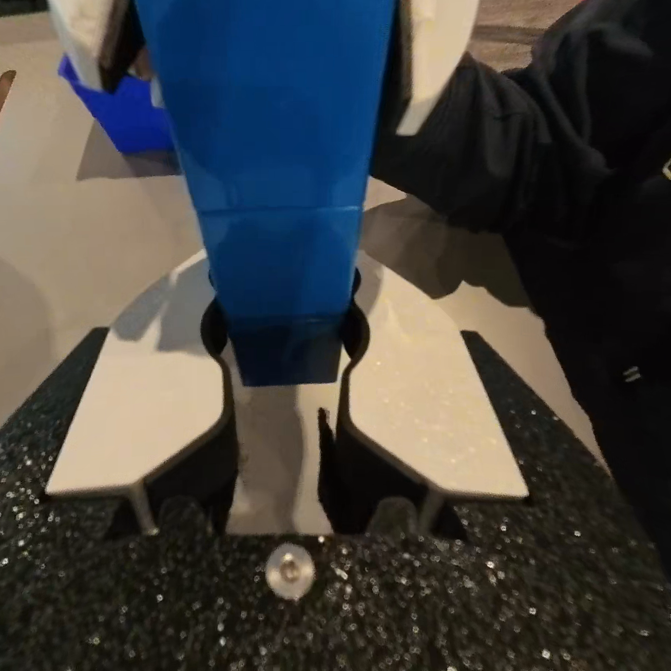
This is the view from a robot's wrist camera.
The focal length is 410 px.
**Along the viewing direction, how far away is the spot at pixel (619, 80), in centimetres?**
24.2 cm.

**quick q: the spot at pixel (559, 287) under 10 cm from the cam? Reply YES or NO.**
NO.

**Which is the more distant of the spot at pixel (528, 439) and the spot at pixel (607, 434)?**
The spot at pixel (607, 434).

**Which of these is closer to the viewer: the spot at pixel (466, 615) or the spot at pixel (382, 222)?**
The spot at pixel (466, 615).

**Find the depth of the spot at pixel (472, 167). In centimetres, please.**
27.5 cm.

**How far do you reckon the spot at pixel (559, 287) is from the spot at pixel (619, 80), in centimetres?**
15.5 cm.

